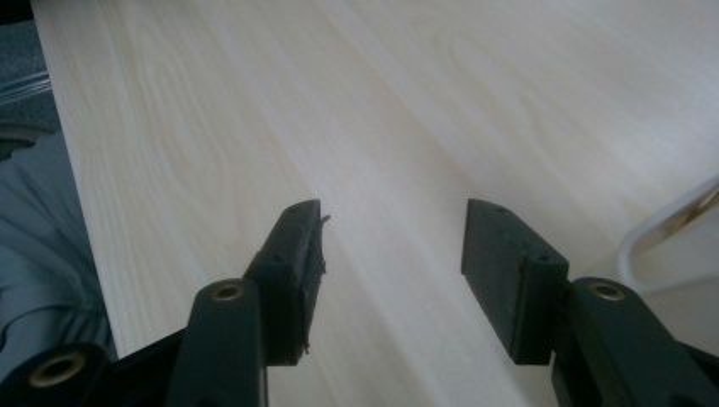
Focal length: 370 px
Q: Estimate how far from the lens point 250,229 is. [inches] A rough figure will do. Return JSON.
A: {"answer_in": 7}
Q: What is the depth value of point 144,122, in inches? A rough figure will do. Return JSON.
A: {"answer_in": 9}
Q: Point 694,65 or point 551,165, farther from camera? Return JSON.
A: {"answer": "point 694,65"}
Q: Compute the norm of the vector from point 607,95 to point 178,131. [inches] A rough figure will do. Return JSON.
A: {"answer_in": 11}
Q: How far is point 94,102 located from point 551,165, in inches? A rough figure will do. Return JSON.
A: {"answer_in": 11}
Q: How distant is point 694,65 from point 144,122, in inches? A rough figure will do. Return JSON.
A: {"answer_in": 14}
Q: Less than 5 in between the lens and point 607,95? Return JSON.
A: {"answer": false}
